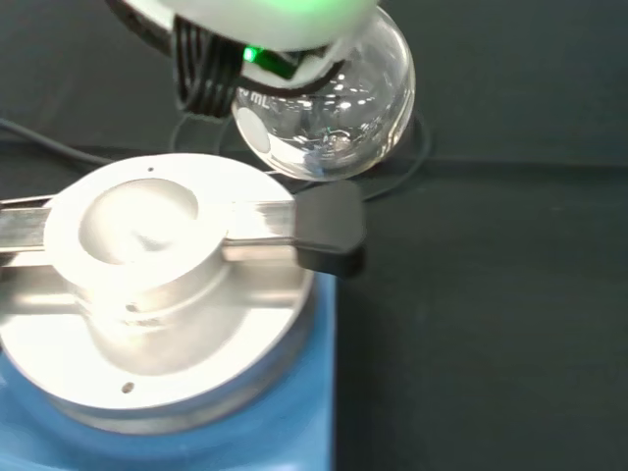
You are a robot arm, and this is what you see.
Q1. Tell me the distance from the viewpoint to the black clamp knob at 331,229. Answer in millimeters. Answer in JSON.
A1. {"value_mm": 246}

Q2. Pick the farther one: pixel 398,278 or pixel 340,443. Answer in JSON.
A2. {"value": "pixel 398,278"}

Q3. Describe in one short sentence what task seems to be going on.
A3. A robot seems to be handling a round glass flask near a piece of lab equipment.

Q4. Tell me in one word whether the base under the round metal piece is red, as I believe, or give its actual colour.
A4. Blue

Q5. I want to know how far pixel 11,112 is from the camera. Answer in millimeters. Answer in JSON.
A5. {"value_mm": 490}

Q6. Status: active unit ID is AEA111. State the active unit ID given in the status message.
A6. The unit ID is AEA111.

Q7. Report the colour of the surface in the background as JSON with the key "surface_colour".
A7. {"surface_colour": "black"}

